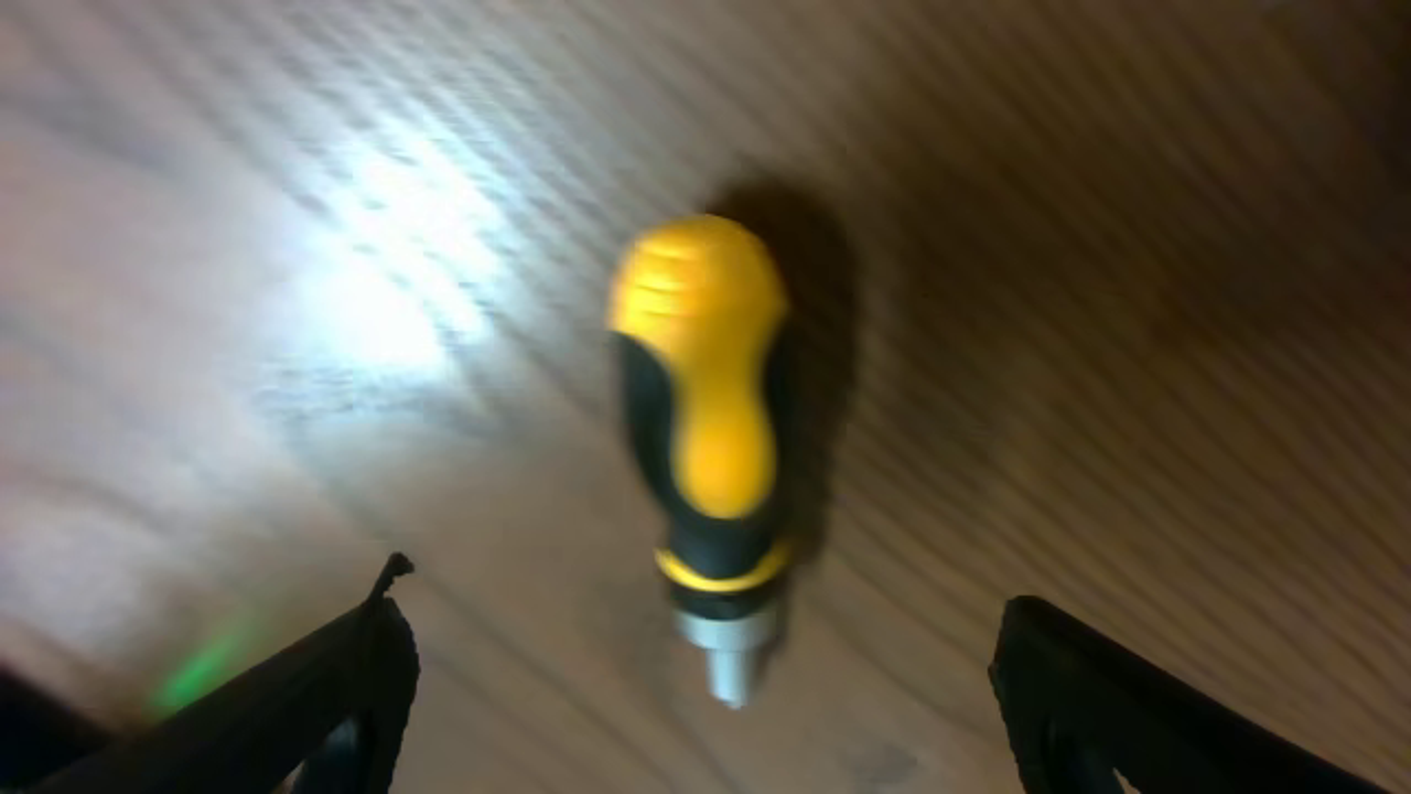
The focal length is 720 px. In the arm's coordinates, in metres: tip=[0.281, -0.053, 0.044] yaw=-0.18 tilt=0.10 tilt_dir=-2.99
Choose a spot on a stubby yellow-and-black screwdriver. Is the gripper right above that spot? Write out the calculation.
Stubby yellow-and-black screwdriver: pixel (697, 312)
Spot straight below the gripper: (716, 521)
Error right in the image ≈ -0.004 m
Error up in the image ≈ 0.037 m
Image right, in the arm's axes = (cos(yaw), sin(yaw)) = (cos(-0.18), sin(-0.18)) = (0.984, -0.179)
Image up, in the arm's axes = (-sin(yaw), cos(yaw)) = (0.179, 0.984)
Move = error right · image right + error up · image up = -0.004 · (0.984, -0.179) + 0.037 · (0.179, 0.984) = (0.003, 0.037) m
New position = tip + move = (0.281, -0.053) + (0.003, 0.037) = (0.284, -0.016) m
Length of the move = √(0.003² + 0.037²) = 0.037 m
Lined up (within 0.02 m)? 0.037 ≥ 0.02, so no
